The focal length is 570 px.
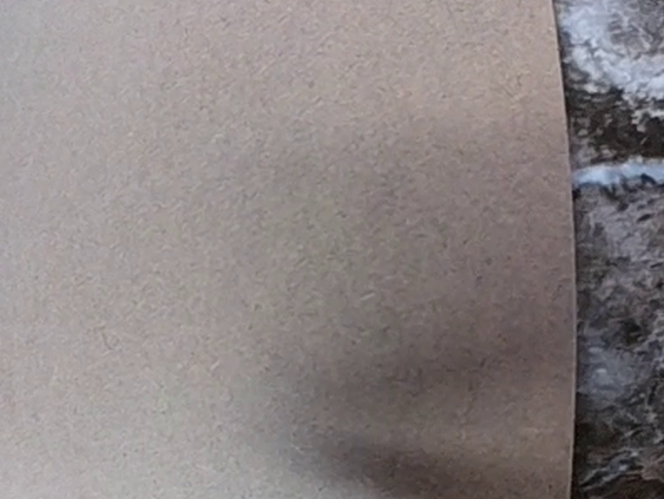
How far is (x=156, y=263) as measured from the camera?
0.144 m

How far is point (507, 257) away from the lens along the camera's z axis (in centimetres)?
10.1

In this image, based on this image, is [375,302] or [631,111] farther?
[375,302]

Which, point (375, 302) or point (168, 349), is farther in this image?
point (168, 349)

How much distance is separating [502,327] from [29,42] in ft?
0.657

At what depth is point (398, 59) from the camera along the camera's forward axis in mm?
115

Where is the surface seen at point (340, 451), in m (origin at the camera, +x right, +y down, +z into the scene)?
(0.002, 0.042, 0.114)

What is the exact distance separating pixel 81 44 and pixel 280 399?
0.447 feet

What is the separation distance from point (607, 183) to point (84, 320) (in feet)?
0.466

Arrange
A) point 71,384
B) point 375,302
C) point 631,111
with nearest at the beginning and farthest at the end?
point 631,111 → point 375,302 → point 71,384

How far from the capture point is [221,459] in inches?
5.09

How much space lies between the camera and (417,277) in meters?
0.109

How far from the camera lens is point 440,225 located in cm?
10.8

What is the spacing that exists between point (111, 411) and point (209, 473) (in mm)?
39

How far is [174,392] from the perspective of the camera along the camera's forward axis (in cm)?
13.8

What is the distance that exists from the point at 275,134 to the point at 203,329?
0.049 m

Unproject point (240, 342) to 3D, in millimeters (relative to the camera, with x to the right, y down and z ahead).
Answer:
(-21, 21, 129)

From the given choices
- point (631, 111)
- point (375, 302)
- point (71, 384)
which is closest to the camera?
point (631, 111)

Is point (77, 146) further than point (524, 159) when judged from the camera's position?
Yes

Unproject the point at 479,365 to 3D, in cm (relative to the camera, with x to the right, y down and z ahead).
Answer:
(2.7, 2.1, 10.2)

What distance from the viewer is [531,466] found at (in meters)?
0.095

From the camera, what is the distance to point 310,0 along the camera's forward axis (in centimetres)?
12.8
